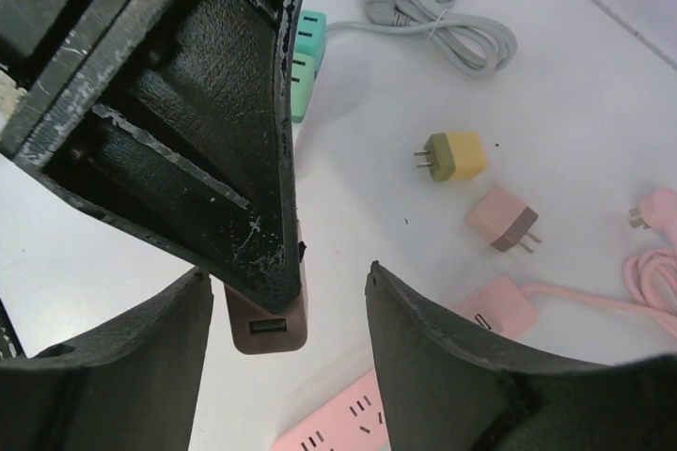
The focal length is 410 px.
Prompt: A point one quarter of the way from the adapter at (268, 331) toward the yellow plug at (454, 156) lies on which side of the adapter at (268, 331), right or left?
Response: right

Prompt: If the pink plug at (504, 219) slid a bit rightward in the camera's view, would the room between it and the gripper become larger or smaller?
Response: larger

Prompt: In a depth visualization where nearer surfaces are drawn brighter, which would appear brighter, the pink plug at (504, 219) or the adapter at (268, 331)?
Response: the adapter

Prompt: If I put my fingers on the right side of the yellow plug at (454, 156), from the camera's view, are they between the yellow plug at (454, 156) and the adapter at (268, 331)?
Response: no

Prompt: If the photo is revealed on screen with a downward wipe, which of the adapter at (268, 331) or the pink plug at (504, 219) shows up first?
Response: the pink plug

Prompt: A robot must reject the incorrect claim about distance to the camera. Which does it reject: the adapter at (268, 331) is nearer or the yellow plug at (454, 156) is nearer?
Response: the yellow plug is nearer

